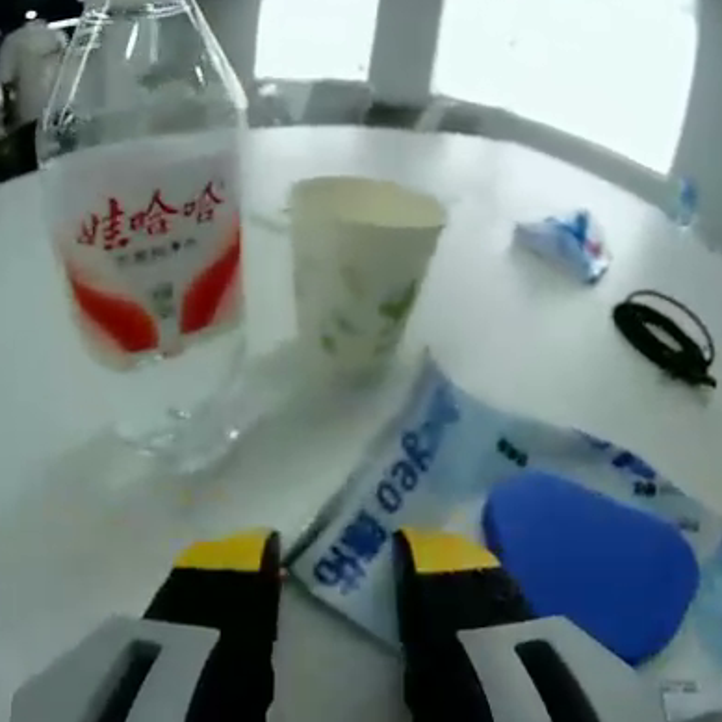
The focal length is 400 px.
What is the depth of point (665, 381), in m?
0.216
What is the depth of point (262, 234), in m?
0.304
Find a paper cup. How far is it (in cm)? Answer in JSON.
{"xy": [364, 234], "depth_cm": 13.3}
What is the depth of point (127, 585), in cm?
10.0
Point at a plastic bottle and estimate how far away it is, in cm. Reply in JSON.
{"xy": [141, 132], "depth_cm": 6.5}
